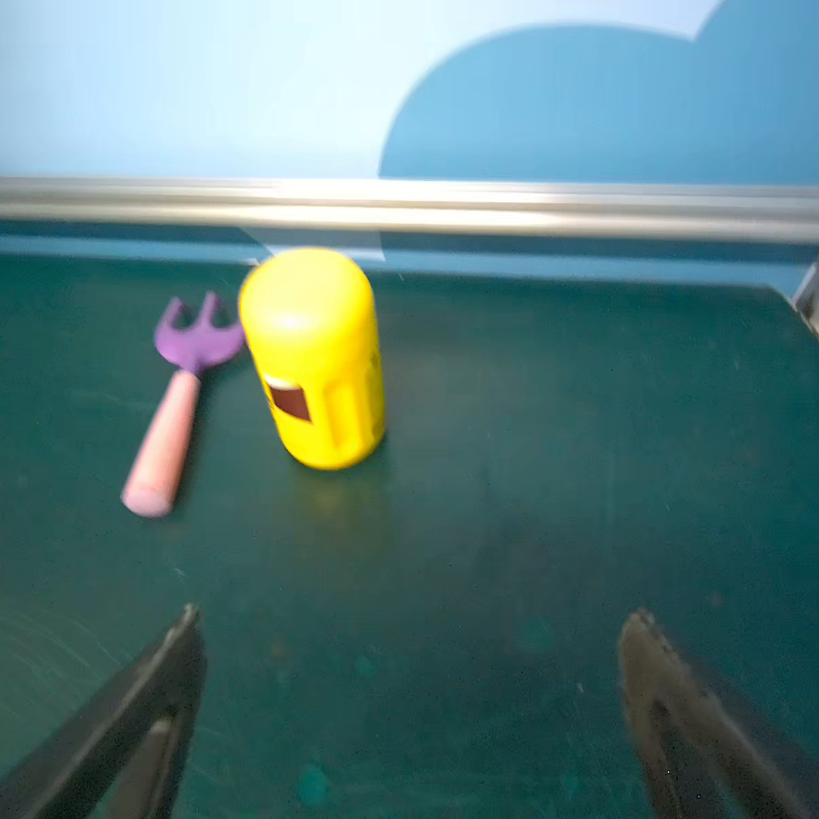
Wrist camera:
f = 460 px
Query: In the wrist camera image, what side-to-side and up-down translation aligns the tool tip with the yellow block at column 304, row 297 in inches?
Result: left: 2.2 inches; up: 0.7 inches
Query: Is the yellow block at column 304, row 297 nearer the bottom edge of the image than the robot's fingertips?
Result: no
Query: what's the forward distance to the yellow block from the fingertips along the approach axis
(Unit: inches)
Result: 7.3 inches
